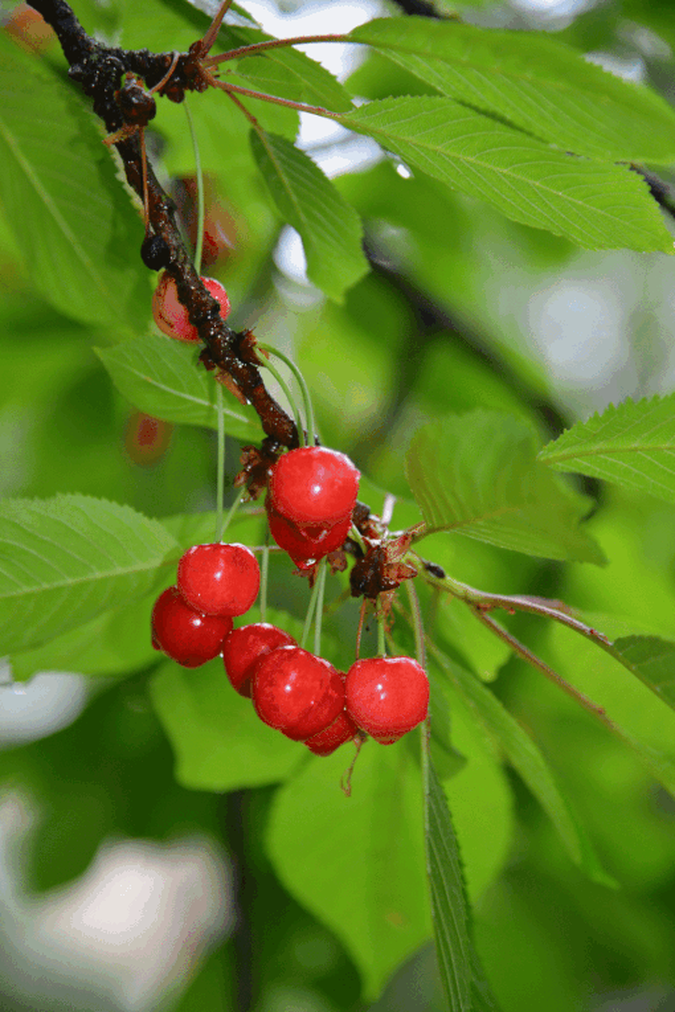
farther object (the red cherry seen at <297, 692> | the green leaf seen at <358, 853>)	the green leaf
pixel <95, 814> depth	43.1 centimeters
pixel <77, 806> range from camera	43.1 centimeters
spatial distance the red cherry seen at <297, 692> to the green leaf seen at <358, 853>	14.5 centimeters
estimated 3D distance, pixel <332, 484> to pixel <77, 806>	29.5 centimeters
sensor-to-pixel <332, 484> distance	18.7 centimeters
